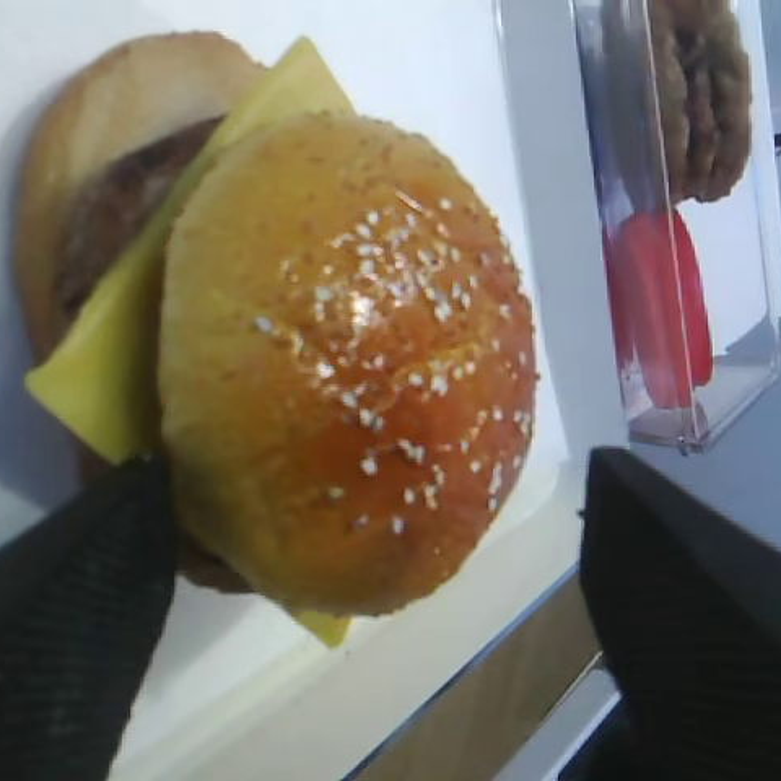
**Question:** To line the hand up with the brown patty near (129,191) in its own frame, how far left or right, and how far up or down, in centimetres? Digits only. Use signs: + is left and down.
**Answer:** [+4.1, -4.7]

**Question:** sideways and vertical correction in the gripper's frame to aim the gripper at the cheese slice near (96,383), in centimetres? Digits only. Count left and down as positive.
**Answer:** [+4.2, -2.3]

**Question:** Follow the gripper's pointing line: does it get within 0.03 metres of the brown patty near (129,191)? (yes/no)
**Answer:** No

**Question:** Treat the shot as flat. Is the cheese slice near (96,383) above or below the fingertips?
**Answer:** Above

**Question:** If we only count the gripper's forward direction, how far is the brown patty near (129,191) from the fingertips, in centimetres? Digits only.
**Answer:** 3.0

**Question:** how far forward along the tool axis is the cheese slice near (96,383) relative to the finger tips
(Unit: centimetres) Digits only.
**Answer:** 0.7

